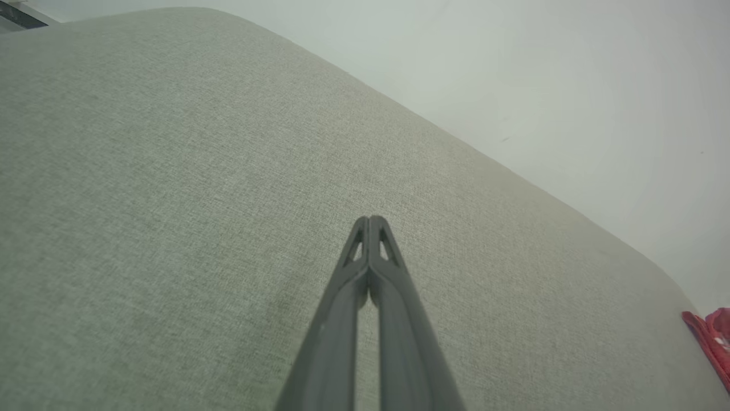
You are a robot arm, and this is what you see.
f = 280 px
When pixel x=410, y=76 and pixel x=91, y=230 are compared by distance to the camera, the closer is pixel x=91, y=230.
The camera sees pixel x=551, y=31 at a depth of 49.4 cm.
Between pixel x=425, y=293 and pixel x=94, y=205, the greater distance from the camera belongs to pixel x=425, y=293.
